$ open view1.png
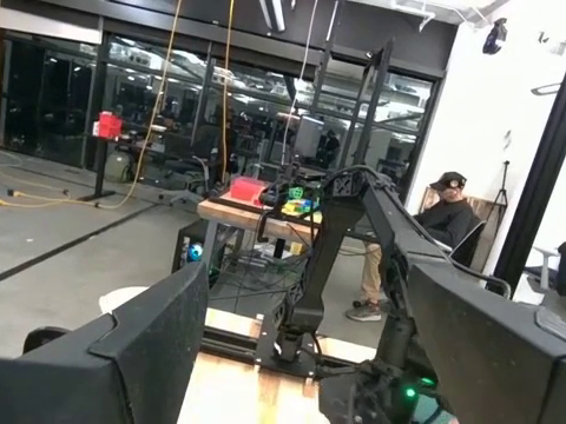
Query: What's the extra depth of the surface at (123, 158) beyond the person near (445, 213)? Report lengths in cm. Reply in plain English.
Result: By about 181cm.
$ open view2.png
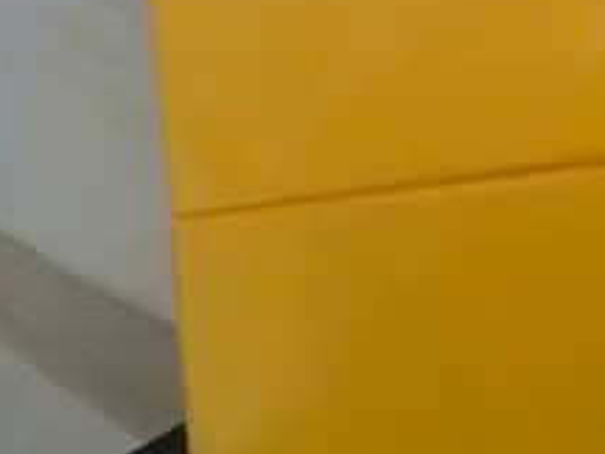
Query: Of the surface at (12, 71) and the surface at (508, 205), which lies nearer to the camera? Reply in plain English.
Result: The surface at (508, 205) sits closer.
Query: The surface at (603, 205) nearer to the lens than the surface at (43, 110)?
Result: yes
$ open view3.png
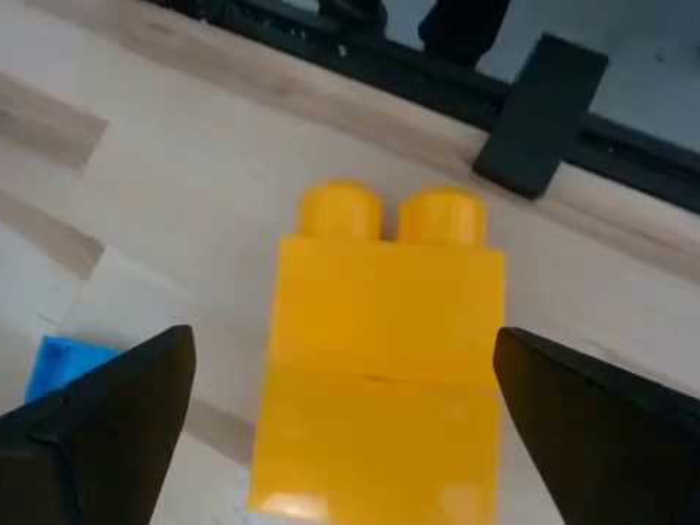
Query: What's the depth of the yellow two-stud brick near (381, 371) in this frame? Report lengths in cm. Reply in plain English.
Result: Looks like 13cm.
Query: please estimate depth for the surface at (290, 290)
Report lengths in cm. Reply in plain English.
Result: About 14cm.
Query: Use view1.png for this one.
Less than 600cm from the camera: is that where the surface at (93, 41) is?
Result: yes
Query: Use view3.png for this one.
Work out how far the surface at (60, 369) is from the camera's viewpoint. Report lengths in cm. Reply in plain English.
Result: Depth: 15cm.
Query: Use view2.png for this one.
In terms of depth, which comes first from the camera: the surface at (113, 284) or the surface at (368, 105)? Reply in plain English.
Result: The surface at (368, 105), I think.
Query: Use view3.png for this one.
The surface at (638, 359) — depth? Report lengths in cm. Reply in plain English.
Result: The surface at (638, 359) sits about 16cm away.
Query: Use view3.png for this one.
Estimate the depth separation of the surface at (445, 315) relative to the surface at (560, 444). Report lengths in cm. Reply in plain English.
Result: Just about 5cm.
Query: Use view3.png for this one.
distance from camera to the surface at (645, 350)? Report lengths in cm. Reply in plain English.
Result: It's about 16cm away.
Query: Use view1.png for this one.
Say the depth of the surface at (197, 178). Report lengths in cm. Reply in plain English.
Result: 485cm from the camera.
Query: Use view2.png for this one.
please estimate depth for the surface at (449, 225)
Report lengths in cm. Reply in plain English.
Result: It's about 8cm away.
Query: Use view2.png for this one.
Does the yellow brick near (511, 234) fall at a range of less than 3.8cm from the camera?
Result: no
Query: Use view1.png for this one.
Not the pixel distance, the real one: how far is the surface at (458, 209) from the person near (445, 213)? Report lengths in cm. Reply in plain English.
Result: Best guess: 11cm.
